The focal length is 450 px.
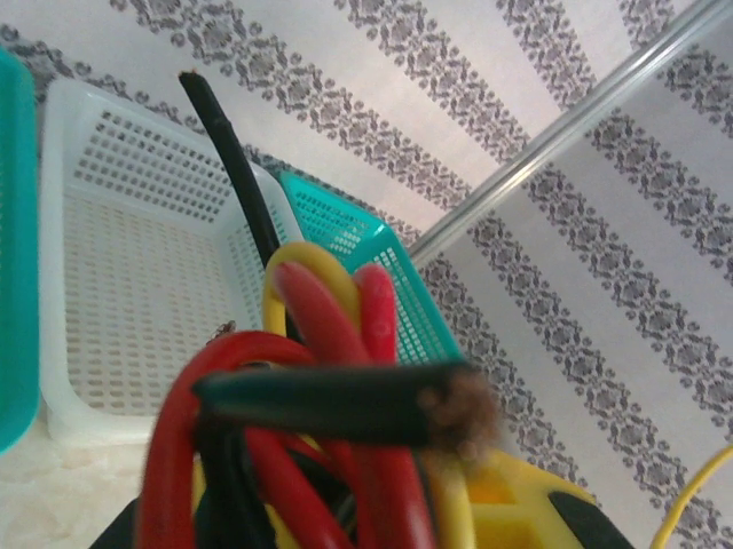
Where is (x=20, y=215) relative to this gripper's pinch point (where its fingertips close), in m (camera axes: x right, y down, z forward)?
(-0.216, -0.074, 0.190)

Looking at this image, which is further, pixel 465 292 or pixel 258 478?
pixel 465 292

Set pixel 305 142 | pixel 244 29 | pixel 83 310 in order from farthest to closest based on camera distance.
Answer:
pixel 305 142, pixel 244 29, pixel 83 310

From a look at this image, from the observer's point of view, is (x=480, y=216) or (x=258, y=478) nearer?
(x=258, y=478)

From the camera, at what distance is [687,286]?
26.21 inches

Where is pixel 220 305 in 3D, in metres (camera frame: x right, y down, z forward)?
(-0.156, 0.031, 0.509)

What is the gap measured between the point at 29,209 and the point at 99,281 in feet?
0.442

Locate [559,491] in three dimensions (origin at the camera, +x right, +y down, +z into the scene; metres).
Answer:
(0.029, 0.031, 0.064)

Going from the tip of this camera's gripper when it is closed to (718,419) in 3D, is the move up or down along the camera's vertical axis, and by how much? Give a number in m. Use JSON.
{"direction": "down", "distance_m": 0.162}

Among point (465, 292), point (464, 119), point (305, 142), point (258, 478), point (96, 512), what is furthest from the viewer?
point (465, 292)

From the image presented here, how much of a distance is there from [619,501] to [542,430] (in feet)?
0.470

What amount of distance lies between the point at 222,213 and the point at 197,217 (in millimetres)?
31

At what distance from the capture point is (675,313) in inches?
26.40

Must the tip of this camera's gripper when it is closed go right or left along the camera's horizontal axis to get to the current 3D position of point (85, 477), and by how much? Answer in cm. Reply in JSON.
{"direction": "left", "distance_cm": 19.4}

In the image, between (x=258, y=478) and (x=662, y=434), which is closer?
(x=258, y=478)

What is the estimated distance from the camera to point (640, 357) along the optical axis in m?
0.689

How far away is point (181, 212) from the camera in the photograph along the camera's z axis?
545mm

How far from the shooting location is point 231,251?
56.2 cm

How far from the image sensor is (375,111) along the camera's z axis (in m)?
0.637

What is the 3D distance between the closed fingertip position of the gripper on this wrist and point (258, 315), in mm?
432

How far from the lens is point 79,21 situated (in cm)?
41.3

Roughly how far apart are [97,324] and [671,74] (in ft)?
2.922

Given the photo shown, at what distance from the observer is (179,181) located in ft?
1.703

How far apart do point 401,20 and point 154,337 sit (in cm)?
45.6

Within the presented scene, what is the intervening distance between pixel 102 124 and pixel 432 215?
60.4 cm

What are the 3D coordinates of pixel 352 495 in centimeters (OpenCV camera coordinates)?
(-0.1, 3.0, 6.3)

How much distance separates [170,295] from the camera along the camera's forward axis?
0.465m
